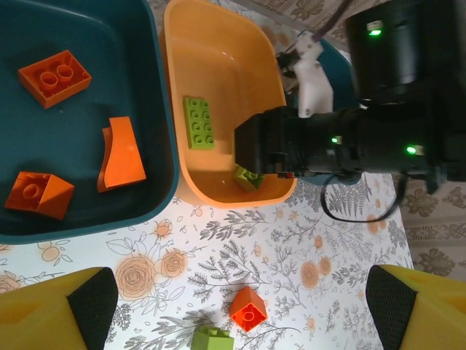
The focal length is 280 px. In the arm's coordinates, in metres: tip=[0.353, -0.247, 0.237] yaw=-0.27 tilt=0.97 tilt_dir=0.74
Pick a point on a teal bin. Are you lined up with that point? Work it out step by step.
Teal bin: at (73, 124)
Going straight down, the gripper lands at: (96, 274)
Error right in the picture ≈ -0.041 m
Error up in the picture ≈ 0.138 m
Picture right, in the arm's axes = (cos(yaw), sin(yaw)) = (cos(-0.27), sin(-0.27)) = (0.964, -0.267)
Picture up, in the arm's axes = (-sin(yaw), cos(yaw)) = (0.267, 0.964)
Move = error right · picture right + error up · picture up = -0.041 · (0.964, -0.267) + 0.138 · (0.267, 0.964) = (-0.003, 0.144) m
New position = tip + move = (0.353, -0.247) + (-0.003, 0.144) = (0.350, -0.103) m
Length of the move = √((-0.003)² + 0.144²) = 0.144 m
Lined up (within 0.02 m)? 0.144 ≥ 0.02, so no
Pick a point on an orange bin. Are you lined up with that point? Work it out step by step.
Orange bin: at (218, 44)
Going straight down, the gripper lands at: (96, 274)
Error right in the picture ≈ 0.112 m
Error up in the picture ≈ 0.304 m
Picture right, in the arm's axes = (cos(yaw), sin(yaw)) = (cos(-0.27), sin(-0.27)) = (0.964, -0.267)
Picture up, in the arm's axes = (-sin(yaw), cos(yaw)) = (0.267, 0.964)
Move = error right · picture right + error up · picture up = 0.112 · (0.964, -0.267) + 0.304 · (0.267, 0.964) = (0.189, 0.263) m
New position = tip + move = (0.353, -0.247) + (0.189, 0.263) = (0.542, 0.016) m
Length of the move = √(0.189² + 0.263²) = 0.324 m
Lined up (within 0.02 m)? 0.324 ≥ 0.02, so no
